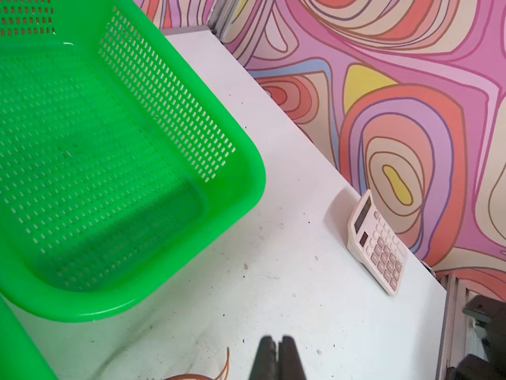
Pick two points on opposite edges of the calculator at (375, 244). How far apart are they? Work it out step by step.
Real size: about 14.4 cm
Edges: (354, 211), (400, 283)
Size in the image = sqrt((400 - 354)^2 + (283 - 211)^2) = 85 px
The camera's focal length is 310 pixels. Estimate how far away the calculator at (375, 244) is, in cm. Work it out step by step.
Distance from the camera = focal length * real size / size in the image = 310 * 14.4 / 85 = 52.5 cm
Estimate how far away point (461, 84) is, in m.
0.529
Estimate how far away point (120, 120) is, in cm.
41.9
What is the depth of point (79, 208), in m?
0.333
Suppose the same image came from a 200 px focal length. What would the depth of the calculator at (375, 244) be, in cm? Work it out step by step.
Distance from the camera = focal length * real size / size in the image = 200 * 14.4 / 85 = 33.9 cm
